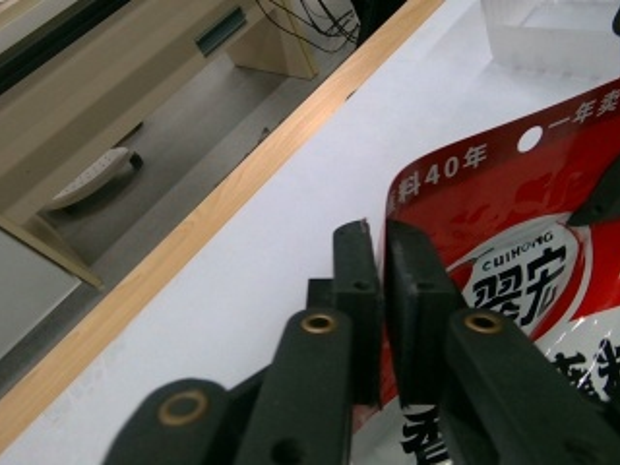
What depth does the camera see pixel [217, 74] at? 2.12 m
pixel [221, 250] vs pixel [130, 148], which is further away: pixel [130, 148]
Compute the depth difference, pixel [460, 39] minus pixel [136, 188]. -1.26 m
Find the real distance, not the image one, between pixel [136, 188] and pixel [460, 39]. 1.54 m
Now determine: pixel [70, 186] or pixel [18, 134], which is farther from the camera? pixel [70, 186]
